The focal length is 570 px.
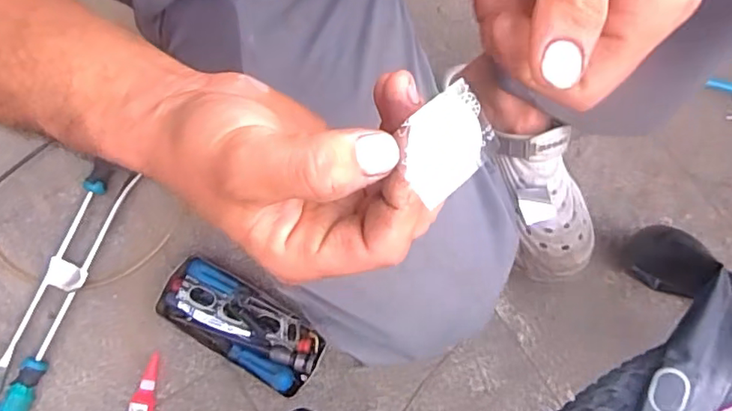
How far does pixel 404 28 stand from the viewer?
46.9 cm

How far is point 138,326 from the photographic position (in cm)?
67.2

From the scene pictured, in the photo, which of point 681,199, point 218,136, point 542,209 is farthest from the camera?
point 681,199

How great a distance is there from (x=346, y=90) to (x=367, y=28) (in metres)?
0.060

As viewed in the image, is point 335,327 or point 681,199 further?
point 681,199

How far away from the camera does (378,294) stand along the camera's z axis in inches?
16.16

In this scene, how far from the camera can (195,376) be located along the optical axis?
661 mm

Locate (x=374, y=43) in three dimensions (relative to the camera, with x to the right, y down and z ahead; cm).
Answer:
(0.6, -12.0, 43.0)

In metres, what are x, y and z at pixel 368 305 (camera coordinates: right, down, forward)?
(0.002, 0.073, 0.411)

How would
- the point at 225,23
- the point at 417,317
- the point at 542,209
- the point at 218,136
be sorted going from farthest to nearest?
the point at 542,209 → the point at 417,317 → the point at 225,23 → the point at 218,136

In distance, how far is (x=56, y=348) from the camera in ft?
2.141

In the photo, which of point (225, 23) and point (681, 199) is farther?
point (681, 199)

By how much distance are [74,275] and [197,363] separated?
7.07 inches

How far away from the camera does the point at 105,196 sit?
700mm

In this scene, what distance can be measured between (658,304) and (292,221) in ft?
2.005

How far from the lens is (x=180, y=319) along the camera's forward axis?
65.6 cm

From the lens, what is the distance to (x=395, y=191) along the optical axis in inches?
8.55

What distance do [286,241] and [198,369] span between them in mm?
493

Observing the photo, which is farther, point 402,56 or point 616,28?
point 402,56

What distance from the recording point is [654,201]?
2.396 ft

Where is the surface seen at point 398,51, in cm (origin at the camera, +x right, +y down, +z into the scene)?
(2.5, -12.0, 44.9)

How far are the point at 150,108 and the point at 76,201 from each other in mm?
543

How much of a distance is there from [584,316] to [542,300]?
0.053m
